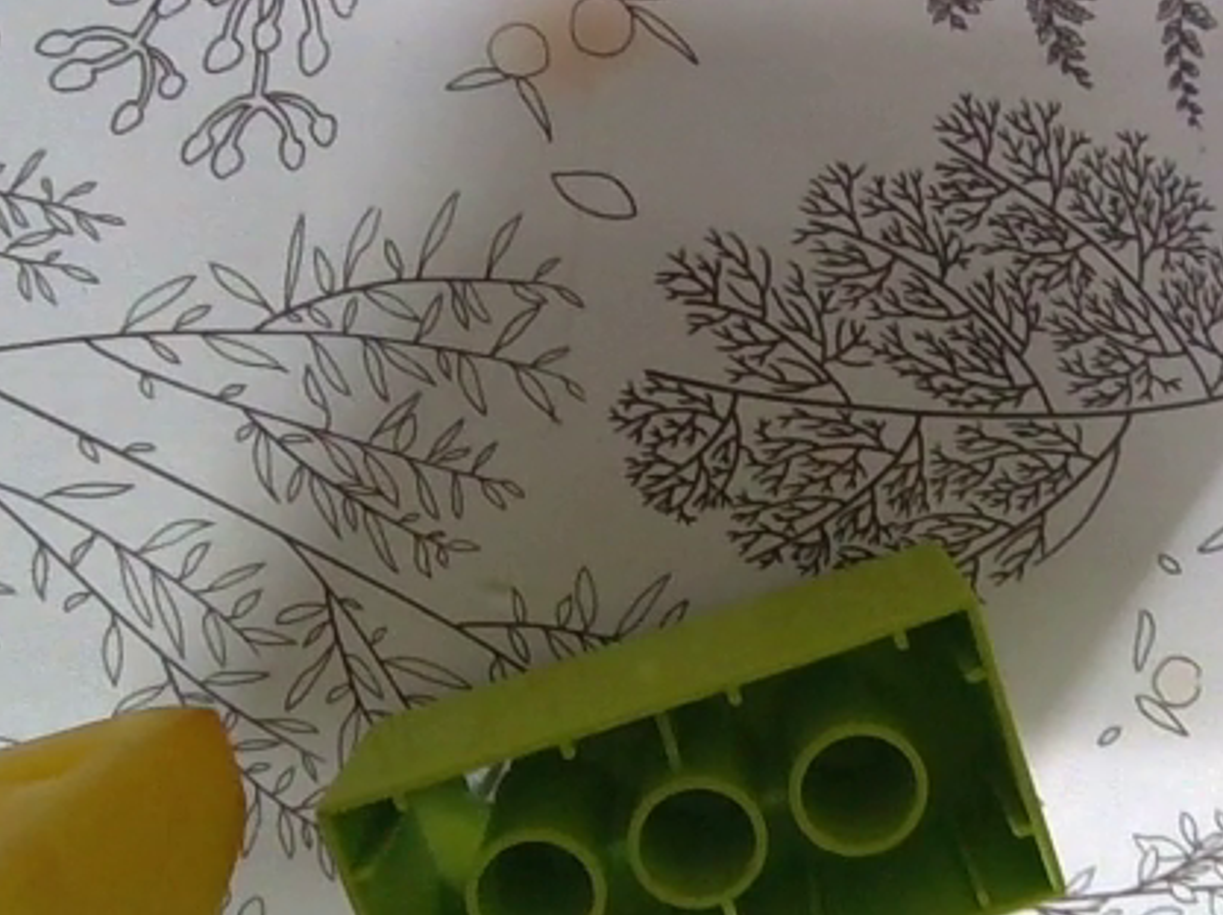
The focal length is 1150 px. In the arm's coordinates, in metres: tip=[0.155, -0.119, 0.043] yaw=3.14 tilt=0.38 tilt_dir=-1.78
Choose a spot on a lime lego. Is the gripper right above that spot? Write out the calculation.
Lime lego: at (702, 822)
Spot straight below the gripper: (776, 680)
Gap right in the picture: about -0.007 m
Gap up in the picture: about -0.015 m
Picture right, in the arm's axes = (cos(yaw), sin(yaw)) = (cos(3.14), sin(3.14)) = (-1.000, 0.002)
Picture up, in the arm's axes = (-sin(yaw), cos(yaw)) = (-0.002, -1.000)
Move = gap right * picture right + gap up * picture up = -0.007 * (-1.000, 0.002) + (-0.015) * (-0.002, -1.000) = (0.007, 0.015) m
Goal = tip + move = (0.155, -0.119) + (0.007, 0.015) = (0.162, -0.104) m
Length of the move = sqrt(0.007^2 + 0.015^2) = 0.017 m
Lined up (within 0.02 m)? 0.017 < 0.02, so yes
